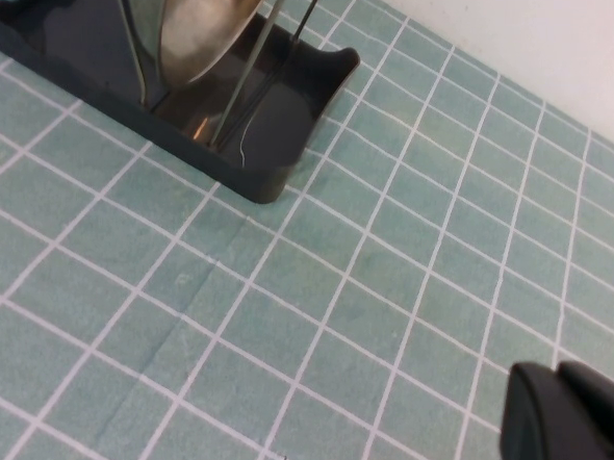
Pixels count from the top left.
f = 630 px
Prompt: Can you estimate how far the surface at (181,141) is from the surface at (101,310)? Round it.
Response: about 4 inches

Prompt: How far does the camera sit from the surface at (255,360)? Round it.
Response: about 13 inches

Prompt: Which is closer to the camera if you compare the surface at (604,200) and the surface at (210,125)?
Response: the surface at (210,125)

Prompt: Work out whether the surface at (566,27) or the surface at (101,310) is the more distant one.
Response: the surface at (566,27)

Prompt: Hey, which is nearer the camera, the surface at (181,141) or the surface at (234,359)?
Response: the surface at (234,359)

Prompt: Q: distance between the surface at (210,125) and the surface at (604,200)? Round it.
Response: about 13 inches

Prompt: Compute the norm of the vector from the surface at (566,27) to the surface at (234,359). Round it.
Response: about 16 inches

